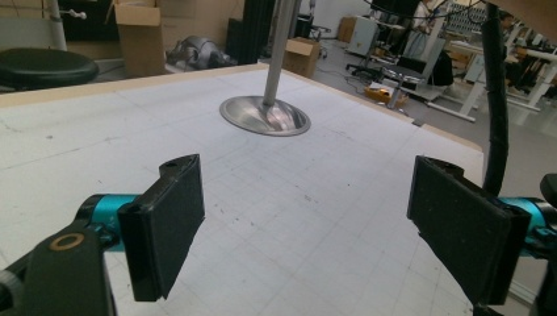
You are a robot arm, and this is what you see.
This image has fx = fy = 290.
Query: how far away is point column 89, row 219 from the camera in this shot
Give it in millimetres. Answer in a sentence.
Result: In this image, the depth of point column 89, row 219 is roughly 74 millimetres.
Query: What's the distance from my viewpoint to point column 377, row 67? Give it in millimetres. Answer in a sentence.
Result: The z-distance from the camera to point column 377, row 67 is 3616 millimetres.
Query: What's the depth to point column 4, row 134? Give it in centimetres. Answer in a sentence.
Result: The camera sees point column 4, row 134 at a depth of 29.2 centimetres.
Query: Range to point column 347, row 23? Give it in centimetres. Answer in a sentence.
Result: Relative to the camera, point column 347, row 23 sits at a depth of 429.4 centimetres.
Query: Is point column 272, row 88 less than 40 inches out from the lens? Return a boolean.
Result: True
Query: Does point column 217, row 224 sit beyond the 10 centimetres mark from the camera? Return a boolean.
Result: True
